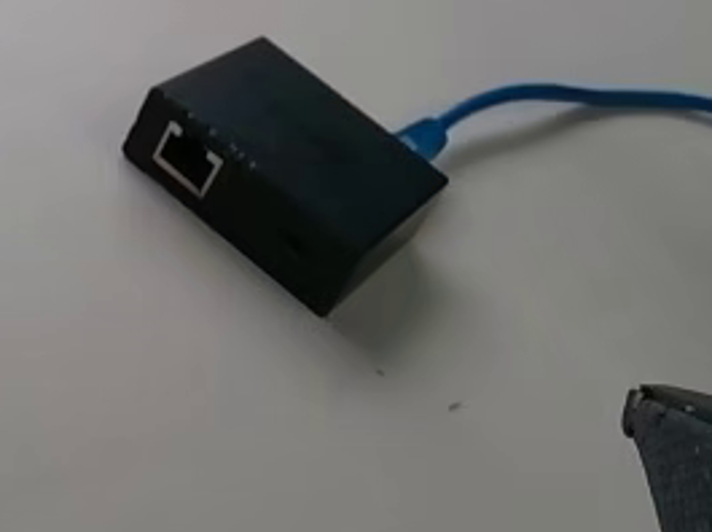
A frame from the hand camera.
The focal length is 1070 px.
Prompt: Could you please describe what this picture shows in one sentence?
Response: A small black box with a network-style port on its front and a cable plugged into its back rests on a pale surface, with part of a dark gripper visible at the lower right edge.

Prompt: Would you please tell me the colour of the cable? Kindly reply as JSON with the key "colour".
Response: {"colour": "blue"}

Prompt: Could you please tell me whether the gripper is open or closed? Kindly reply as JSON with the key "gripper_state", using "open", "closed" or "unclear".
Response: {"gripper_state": "unclear"}

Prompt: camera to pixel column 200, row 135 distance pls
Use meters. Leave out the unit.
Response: 0.217

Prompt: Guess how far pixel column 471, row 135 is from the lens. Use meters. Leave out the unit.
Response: 0.300

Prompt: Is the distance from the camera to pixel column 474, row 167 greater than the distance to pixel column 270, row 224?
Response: Yep

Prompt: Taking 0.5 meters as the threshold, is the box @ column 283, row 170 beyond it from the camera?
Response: Nope

